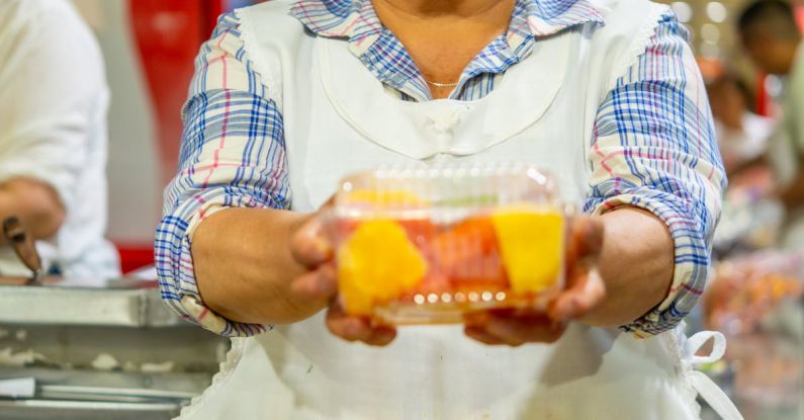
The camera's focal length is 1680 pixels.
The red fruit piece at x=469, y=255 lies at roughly 119 cm from the camera.
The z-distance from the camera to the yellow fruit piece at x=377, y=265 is 119 cm.
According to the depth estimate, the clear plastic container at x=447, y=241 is 119 cm from the camera.
